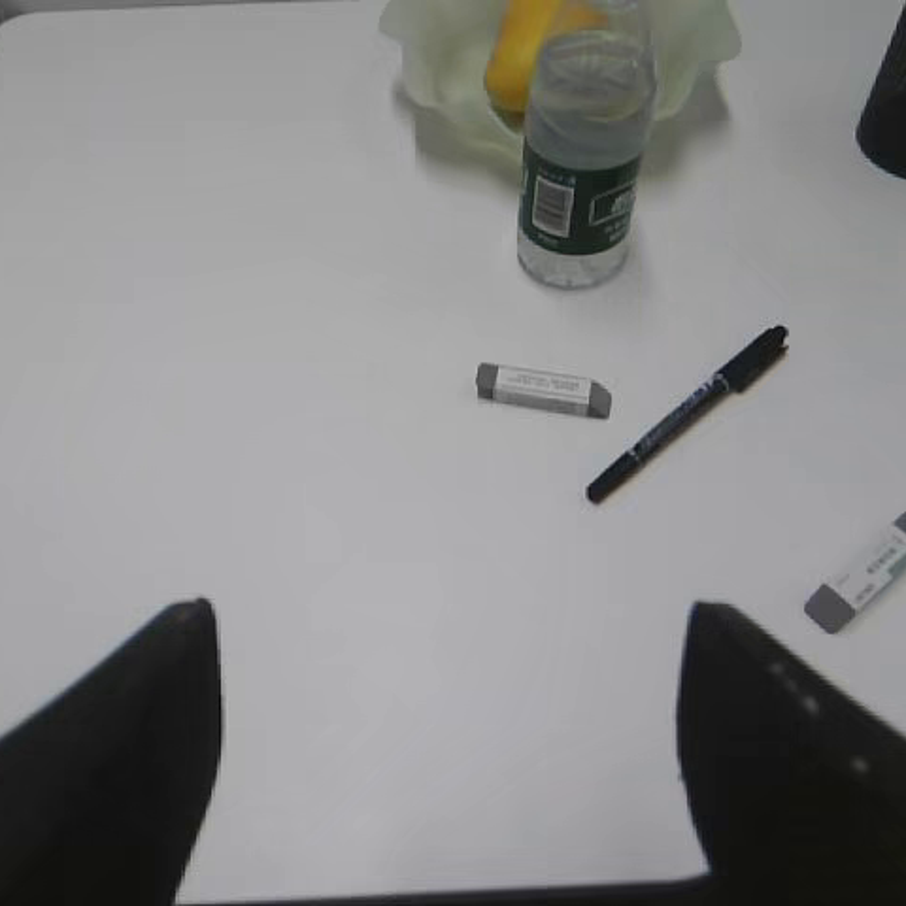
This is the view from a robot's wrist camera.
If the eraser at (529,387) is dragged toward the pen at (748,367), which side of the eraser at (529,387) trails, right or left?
Left.
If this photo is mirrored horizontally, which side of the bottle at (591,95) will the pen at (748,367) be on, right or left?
Left.
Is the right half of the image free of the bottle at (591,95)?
No.
